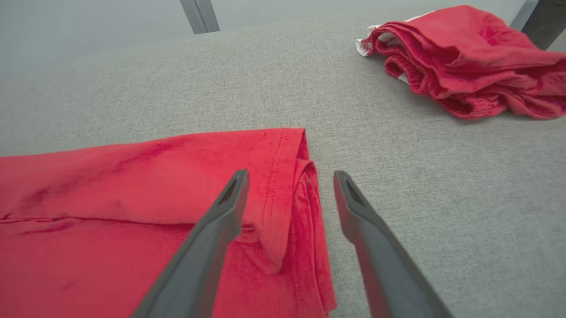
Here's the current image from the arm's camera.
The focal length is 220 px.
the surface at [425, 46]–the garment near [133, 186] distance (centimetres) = 25.6
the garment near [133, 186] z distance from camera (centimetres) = 16.6
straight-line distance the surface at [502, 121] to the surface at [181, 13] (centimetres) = 70.5
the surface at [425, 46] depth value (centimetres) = 17.4
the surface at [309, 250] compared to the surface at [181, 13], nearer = surface at [309, 250]
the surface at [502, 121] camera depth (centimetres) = 18.8
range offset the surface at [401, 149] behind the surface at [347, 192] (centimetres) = 9.1
